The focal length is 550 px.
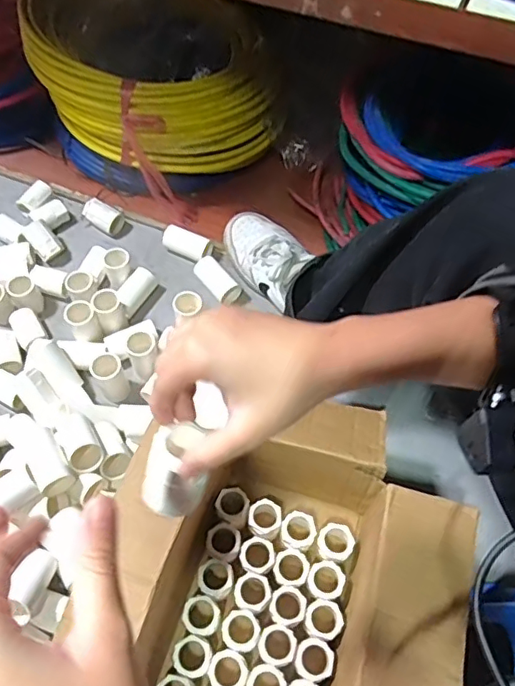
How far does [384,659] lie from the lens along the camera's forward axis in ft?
1.427

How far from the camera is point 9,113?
0.838 m

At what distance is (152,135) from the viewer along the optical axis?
0.723 meters

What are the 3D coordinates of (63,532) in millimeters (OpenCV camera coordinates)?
(-203, 198, 557)

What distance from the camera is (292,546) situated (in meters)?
0.559

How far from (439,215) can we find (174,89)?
43.7 cm

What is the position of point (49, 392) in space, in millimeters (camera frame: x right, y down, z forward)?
(-251, 59, 649)

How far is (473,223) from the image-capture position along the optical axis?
1.204 ft

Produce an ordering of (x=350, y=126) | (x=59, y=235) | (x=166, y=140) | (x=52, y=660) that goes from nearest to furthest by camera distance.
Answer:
(x=52, y=660) < (x=350, y=126) < (x=166, y=140) < (x=59, y=235)

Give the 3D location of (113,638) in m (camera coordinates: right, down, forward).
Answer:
(-0.047, 0.095, 0.171)

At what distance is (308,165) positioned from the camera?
807mm

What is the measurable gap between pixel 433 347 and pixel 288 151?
0.593 m

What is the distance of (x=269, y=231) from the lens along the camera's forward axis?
74.5cm

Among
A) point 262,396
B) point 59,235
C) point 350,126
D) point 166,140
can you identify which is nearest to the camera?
point 262,396

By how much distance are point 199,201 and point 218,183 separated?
39 millimetres

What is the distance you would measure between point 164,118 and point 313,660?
2.109 ft

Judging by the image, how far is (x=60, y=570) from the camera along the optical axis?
0.555 meters

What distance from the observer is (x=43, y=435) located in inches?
22.74

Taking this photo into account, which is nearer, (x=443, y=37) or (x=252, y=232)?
(x=443, y=37)

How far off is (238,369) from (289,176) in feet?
1.914

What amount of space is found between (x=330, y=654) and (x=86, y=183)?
0.709 metres

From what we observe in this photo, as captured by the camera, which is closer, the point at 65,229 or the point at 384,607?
the point at 384,607

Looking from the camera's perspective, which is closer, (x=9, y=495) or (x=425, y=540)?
(x=425, y=540)
